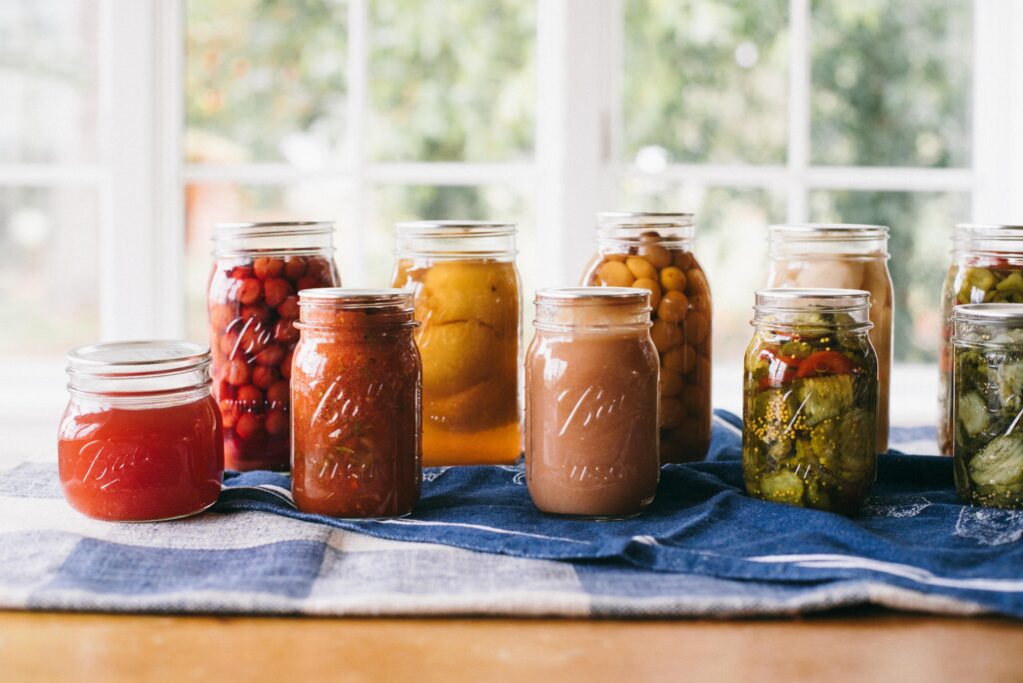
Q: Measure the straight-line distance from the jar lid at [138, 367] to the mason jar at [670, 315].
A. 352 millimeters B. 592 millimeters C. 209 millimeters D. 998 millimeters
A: A.
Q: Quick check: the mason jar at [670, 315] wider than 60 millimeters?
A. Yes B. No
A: A.
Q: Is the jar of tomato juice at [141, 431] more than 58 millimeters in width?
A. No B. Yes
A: B.
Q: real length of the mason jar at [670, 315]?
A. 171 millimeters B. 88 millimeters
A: A.
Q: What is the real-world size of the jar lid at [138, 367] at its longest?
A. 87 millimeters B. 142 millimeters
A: A.
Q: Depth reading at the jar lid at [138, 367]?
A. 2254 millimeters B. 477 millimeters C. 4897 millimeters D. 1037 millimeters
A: D.
